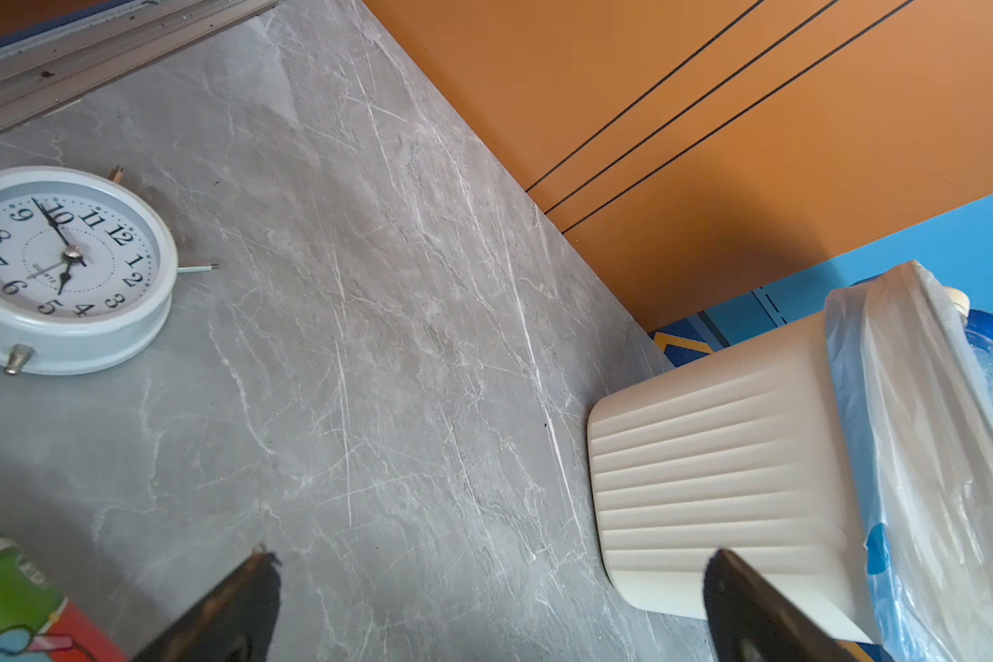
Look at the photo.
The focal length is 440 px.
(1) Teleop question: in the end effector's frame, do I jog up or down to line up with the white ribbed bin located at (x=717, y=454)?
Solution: Down
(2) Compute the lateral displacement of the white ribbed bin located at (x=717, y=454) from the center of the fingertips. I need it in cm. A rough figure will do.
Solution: Right by 18 cm
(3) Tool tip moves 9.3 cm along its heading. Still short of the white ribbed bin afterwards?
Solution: Yes
